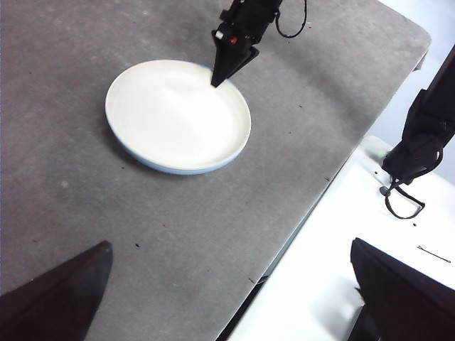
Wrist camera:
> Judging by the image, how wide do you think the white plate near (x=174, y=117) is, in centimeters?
roughly 22.1 cm
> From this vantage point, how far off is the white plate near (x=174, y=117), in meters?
roughly 0.523 m
